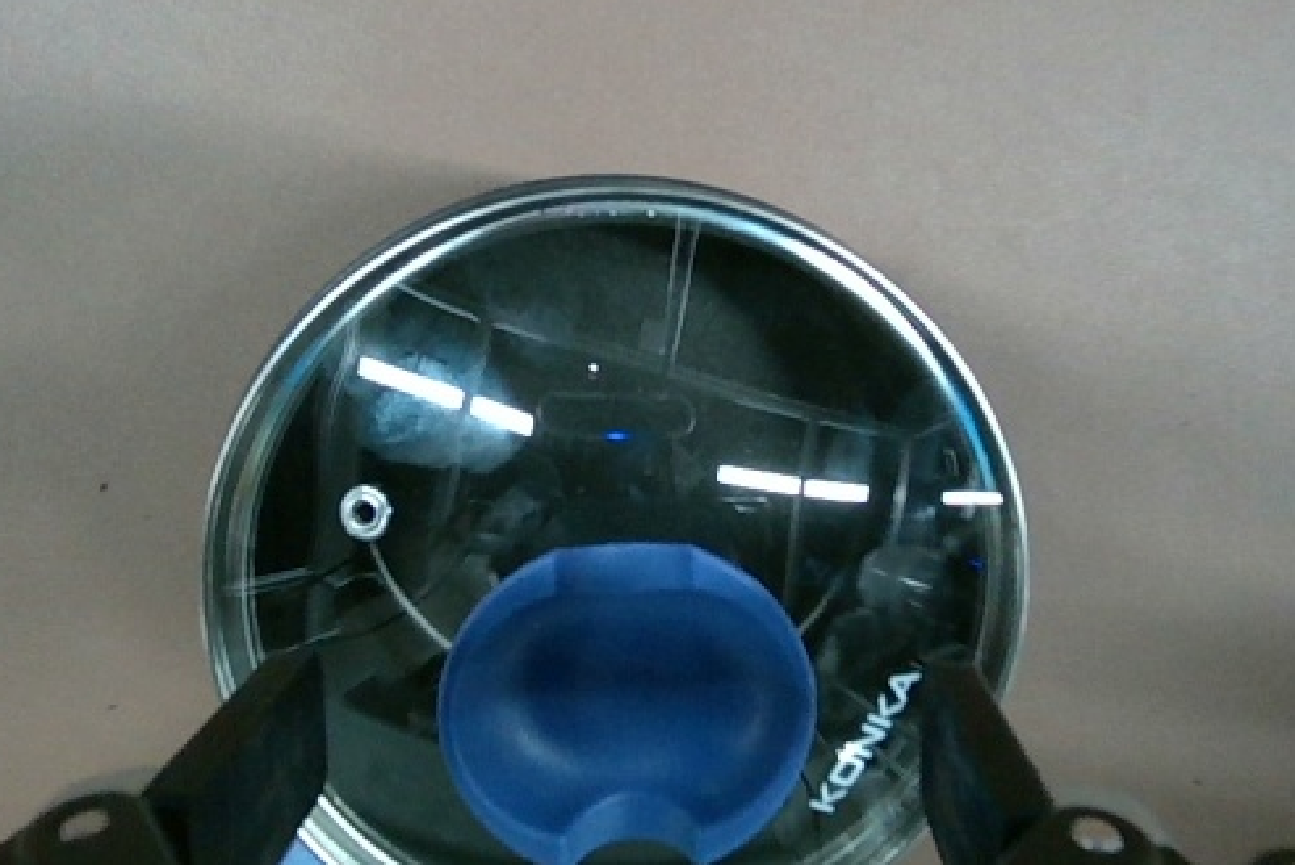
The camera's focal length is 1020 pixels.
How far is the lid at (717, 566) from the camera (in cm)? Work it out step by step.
Real size: about 17.3 cm
Edge pixels: (206, 566), (1023, 566)
Size in the image = 1023 - 206 = 817 px
Distance = focal length * real size / size in the image = 1020 * 17.3 / 817 = 21.6 cm
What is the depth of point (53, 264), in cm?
27.5
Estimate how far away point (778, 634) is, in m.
0.17
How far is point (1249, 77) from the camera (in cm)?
29.1
